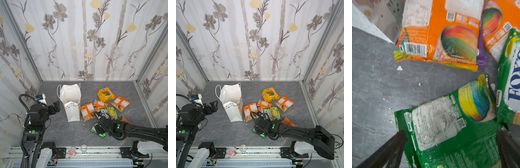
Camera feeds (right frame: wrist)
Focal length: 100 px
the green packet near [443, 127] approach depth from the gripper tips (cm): 3
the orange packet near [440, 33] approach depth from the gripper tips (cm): 9
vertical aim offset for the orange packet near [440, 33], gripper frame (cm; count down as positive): -8
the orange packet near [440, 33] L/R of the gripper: left
